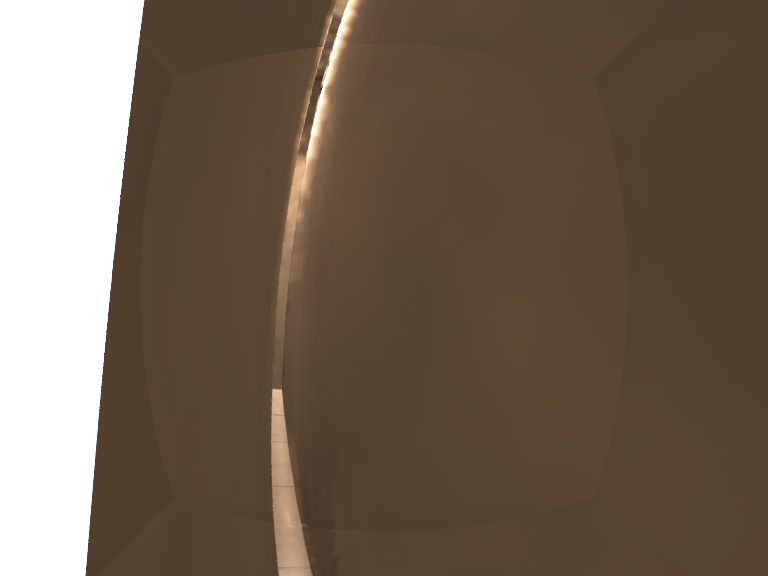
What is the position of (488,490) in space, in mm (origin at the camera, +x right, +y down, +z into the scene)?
(36, 70, 88)

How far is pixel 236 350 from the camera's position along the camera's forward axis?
0.241ft

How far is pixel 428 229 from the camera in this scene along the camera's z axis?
156 millimetres

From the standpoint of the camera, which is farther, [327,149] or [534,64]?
[327,149]

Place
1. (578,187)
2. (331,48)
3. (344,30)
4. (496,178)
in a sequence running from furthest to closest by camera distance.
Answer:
1. (331,48)
2. (344,30)
3. (496,178)
4. (578,187)

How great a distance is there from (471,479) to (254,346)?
113 millimetres

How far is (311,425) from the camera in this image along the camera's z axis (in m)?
0.513

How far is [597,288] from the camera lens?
6.3cm

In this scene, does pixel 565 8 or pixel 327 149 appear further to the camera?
pixel 327 149

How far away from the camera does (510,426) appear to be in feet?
0.280

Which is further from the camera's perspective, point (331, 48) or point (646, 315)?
point (331, 48)

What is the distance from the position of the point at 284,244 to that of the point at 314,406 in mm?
2139

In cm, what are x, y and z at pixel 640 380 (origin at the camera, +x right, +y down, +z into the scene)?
(5.5, 2.0, 4.9)

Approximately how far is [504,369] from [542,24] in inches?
4.97

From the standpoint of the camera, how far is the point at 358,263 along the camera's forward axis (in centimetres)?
28.7

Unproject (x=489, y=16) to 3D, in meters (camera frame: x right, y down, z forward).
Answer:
(0.052, -0.133, 0.104)

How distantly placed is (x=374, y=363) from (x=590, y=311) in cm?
16.8

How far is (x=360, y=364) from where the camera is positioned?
0.249m

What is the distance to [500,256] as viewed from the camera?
10.1 cm

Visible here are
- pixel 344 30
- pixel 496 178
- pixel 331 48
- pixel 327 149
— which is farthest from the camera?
pixel 331 48

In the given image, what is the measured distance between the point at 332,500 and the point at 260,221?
0.353m

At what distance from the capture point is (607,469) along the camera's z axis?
50 mm

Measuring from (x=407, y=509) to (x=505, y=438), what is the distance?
0.094 meters
